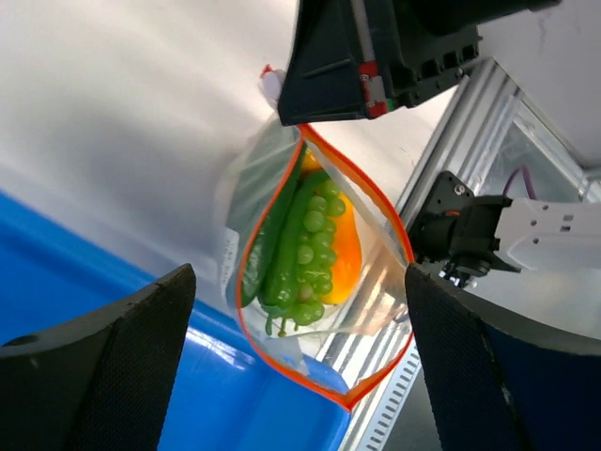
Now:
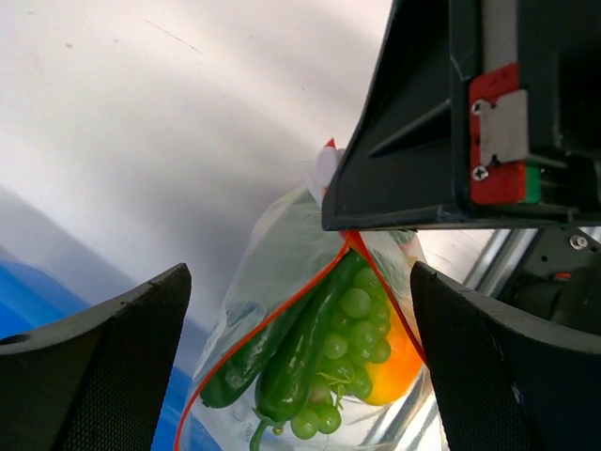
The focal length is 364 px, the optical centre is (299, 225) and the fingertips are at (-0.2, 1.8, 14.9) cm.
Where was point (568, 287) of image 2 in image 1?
[459, 221]
